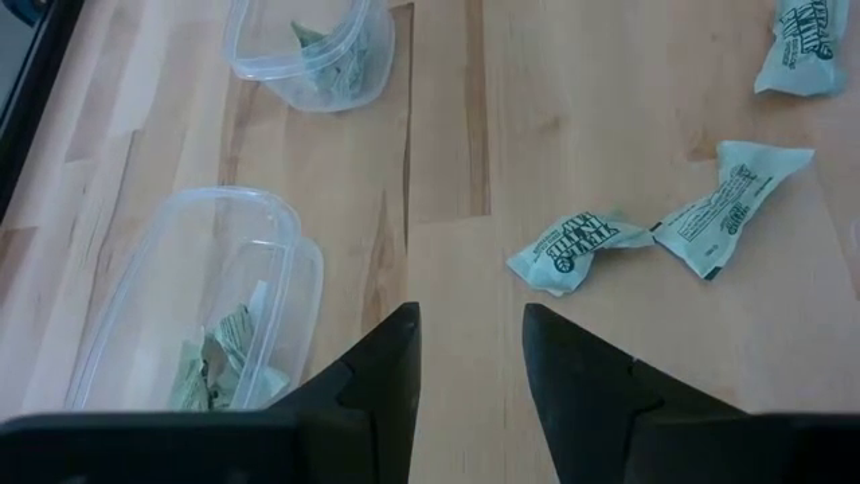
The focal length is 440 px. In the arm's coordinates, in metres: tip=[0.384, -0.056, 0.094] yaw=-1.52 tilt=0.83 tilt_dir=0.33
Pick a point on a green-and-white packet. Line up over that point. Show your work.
Green-and-white packet: at (554, 262)
Spot straight below the gripper: (518, 374)
Error right in the image ≈ 0.020 m
Error up in the image ≈ 0.042 m
Image right, in the arm's axes = (cos(yaw), sin(yaw)) = (cos(-1.52), sin(-1.52)) = (0.051, -0.999)
Image up, in the arm's axes = (-sin(yaw), cos(yaw)) = (0.999, 0.051)
Move = error right · image right + error up · image up = 0.020 · (0.051, -0.999) + 0.042 · (0.999, 0.051) = (0.043, -0.018) m
Target = tip + move = (0.384, -0.056) + (0.043, -0.018) = (0.427, -0.074) m
Distance to move = √(0.043² + (-0.018)²) = 0.047 m
Lined up before moving (within 0.02 m)? 0.047 ≥ 0.02, so no
